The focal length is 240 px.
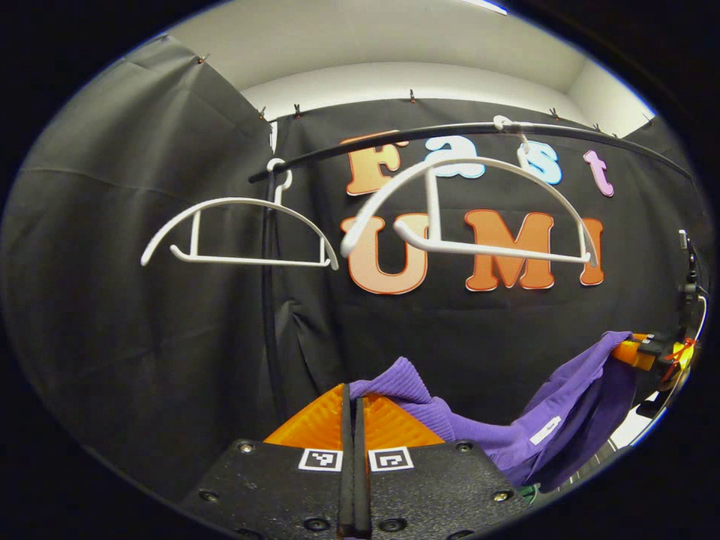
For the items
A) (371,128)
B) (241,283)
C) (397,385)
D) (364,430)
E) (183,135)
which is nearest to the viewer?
(364,430)

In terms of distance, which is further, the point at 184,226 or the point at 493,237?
the point at 493,237

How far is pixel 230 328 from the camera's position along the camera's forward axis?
59.2 centimetres

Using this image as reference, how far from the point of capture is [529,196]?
0.684 metres

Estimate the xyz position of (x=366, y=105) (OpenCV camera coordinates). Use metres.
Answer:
(0.034, -0.822, 0.820)

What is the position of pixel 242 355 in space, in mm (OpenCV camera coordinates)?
(-353, 294, 619)

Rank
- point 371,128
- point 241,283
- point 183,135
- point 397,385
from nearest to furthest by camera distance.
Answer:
point 397,385, point 183,135, point 241,283, point 371,128

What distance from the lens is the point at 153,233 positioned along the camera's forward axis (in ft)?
1.170

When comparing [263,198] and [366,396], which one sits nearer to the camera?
[366,396]

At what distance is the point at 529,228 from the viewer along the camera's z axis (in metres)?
0.688

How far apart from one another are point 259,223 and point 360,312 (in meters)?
0.517

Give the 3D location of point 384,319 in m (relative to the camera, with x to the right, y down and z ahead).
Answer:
(0.089, 0.201, 0.844)

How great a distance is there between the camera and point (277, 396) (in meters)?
0.328

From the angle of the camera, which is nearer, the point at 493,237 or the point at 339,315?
the point at 493,237

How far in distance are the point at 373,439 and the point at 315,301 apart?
2.790 feet

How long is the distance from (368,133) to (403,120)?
0.160m

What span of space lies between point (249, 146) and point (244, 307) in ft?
2.168

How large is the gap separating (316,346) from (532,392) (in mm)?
981

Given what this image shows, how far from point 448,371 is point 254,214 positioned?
0.964 meters

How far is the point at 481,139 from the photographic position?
2.367 ft

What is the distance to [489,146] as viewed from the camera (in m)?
0.715

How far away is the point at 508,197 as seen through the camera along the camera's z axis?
708mm

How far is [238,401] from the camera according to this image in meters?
0.544
